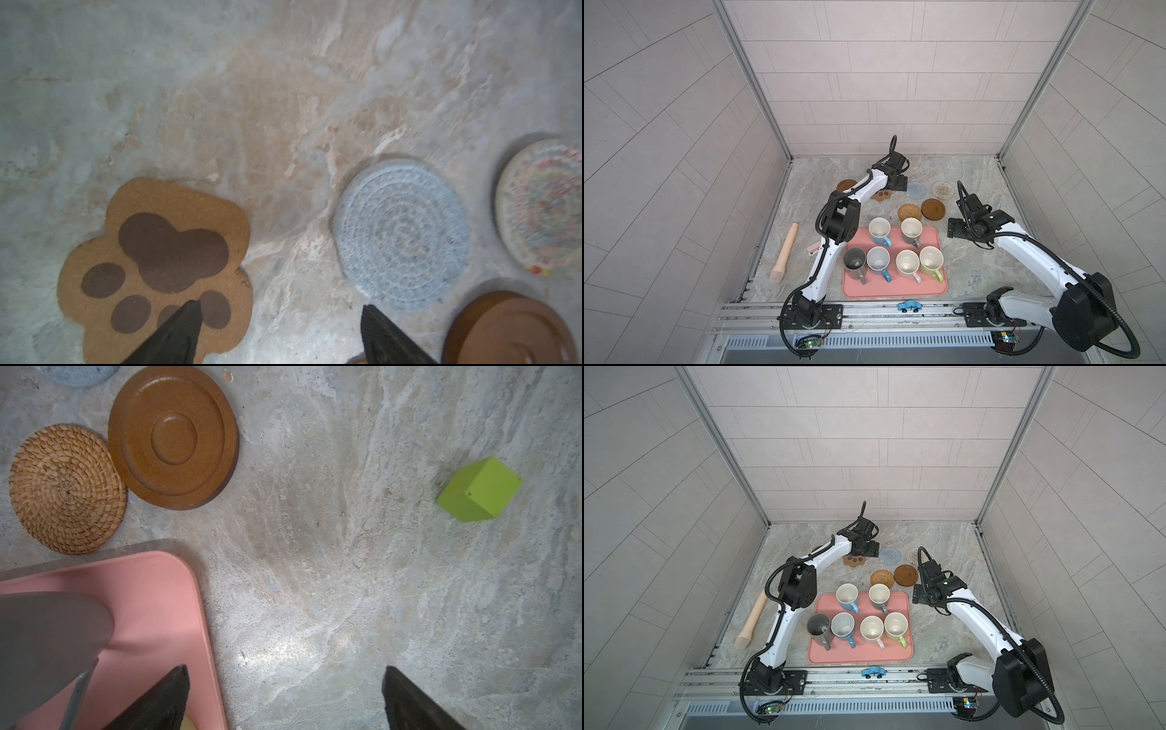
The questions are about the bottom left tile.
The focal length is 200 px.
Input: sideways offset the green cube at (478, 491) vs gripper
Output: right by 13.8 cm
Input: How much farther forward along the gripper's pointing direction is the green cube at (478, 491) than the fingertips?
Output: 8.8 cm
